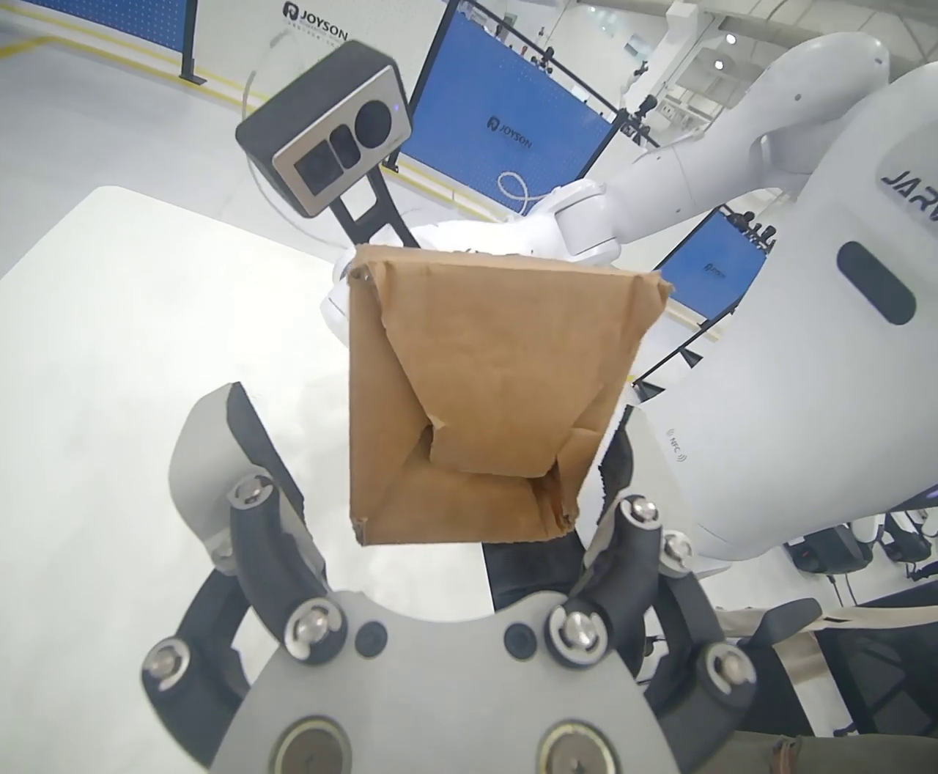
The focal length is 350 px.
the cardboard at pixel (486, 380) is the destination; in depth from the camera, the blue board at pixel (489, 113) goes closer
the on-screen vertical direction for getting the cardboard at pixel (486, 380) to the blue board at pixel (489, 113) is up
